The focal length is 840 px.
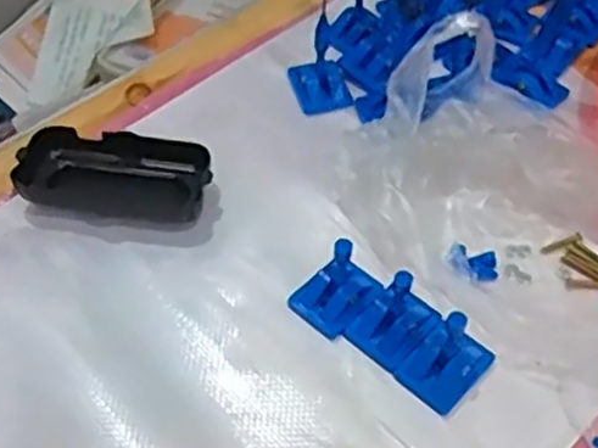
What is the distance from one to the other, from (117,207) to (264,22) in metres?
0.207

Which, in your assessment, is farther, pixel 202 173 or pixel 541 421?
pixel 202 173

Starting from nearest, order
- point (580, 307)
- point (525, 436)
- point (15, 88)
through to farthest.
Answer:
1. point (525, 436)
2. point (580, 307)
3. point (15, 88)

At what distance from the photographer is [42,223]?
49.2cm

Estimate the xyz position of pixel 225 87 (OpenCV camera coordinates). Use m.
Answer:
(-0.049, -0.093, 0.567)

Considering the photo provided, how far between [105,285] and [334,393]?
5.55 inches

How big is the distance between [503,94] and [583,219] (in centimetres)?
8.8

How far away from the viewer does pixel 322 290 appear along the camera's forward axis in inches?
17.63

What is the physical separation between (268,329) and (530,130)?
182 mm

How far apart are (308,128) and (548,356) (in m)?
0.213

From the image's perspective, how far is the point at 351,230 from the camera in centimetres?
48.9

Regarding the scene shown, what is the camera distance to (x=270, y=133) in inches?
21.43

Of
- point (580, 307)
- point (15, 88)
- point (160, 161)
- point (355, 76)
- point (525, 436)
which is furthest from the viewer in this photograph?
point (15, 88)

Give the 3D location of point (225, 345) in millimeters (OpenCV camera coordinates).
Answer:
(-39, 64, 445)

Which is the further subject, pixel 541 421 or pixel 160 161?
pixel 160 161

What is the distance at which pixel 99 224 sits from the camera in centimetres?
49.5

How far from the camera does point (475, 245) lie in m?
0.475

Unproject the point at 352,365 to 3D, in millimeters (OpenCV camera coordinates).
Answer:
(28, 74, 438)

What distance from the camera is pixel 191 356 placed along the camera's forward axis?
1.443 ft

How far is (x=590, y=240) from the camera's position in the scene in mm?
490

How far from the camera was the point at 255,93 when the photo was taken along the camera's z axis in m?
0.562

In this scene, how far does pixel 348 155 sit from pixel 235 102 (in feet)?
0.352
